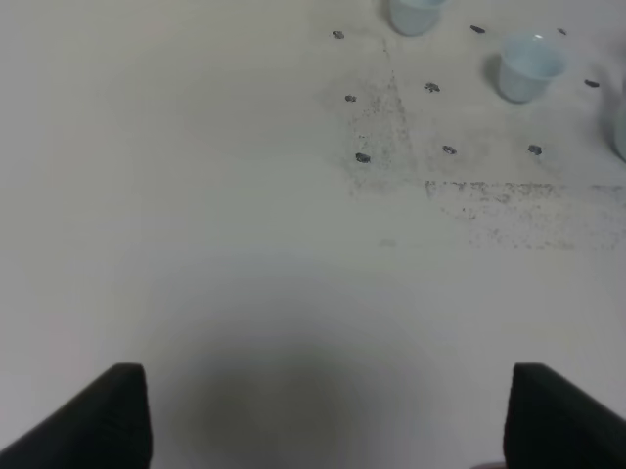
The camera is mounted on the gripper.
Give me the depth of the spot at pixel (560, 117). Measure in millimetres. Depth: 504 mm.
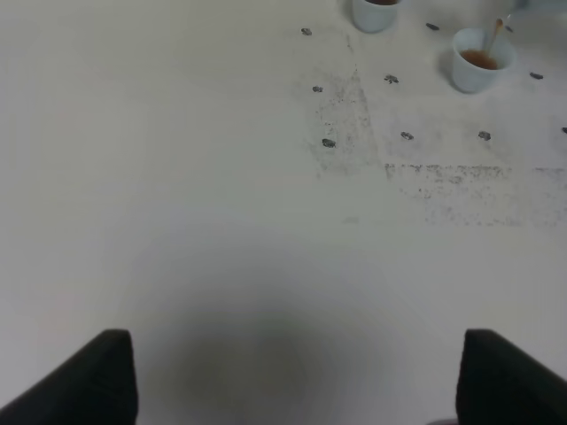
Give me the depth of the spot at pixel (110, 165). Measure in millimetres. Depth: 410 mm.
